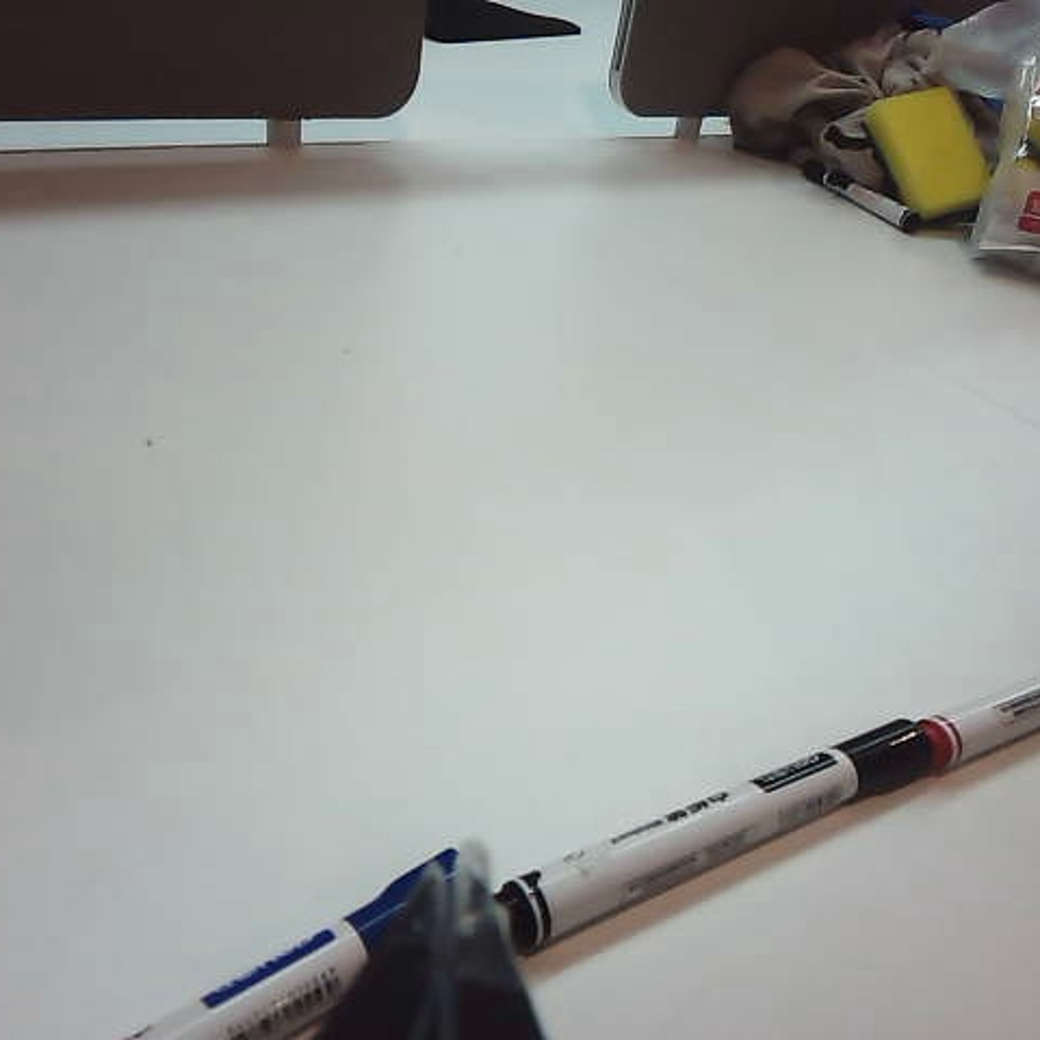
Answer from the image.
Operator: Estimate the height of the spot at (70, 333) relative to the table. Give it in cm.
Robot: 0.0 cm.
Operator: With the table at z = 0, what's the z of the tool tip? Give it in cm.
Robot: 12.8 cm.
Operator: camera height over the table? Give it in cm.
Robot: 21.4 cm.
